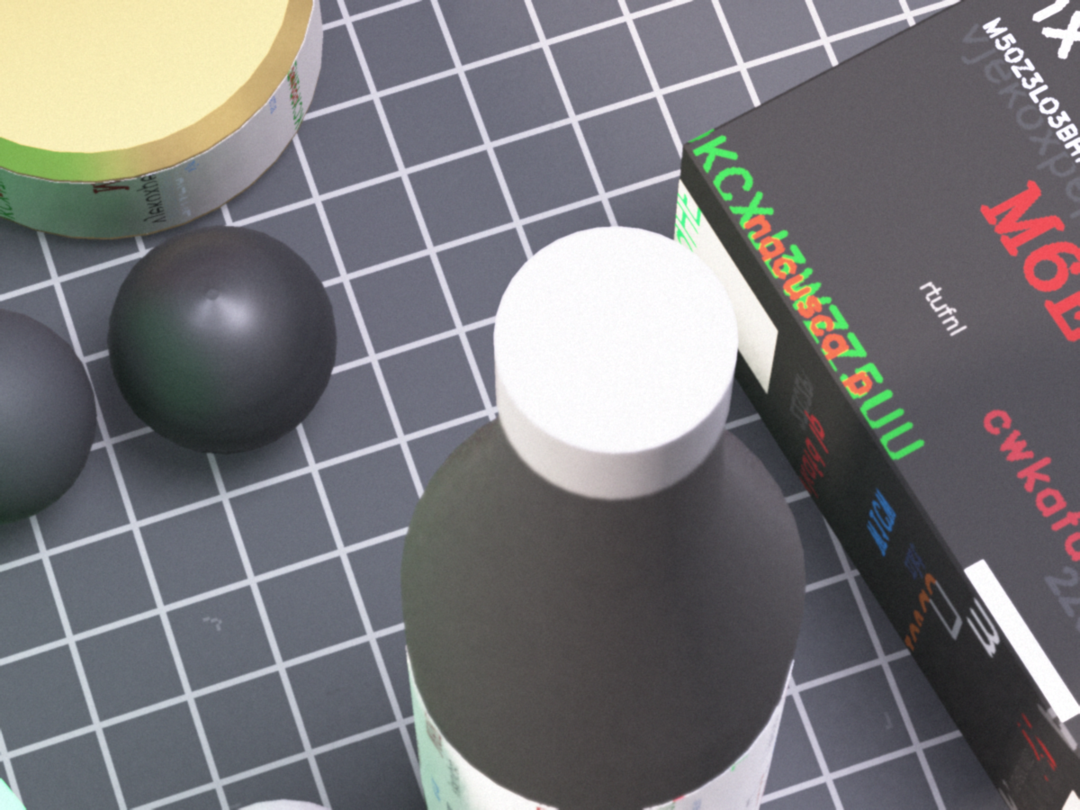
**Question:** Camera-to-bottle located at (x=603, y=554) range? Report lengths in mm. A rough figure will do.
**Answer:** 467 millimeters

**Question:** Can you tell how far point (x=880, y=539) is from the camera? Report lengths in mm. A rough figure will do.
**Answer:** 642 millimeters

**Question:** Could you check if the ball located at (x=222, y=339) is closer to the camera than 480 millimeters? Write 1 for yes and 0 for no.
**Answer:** 0

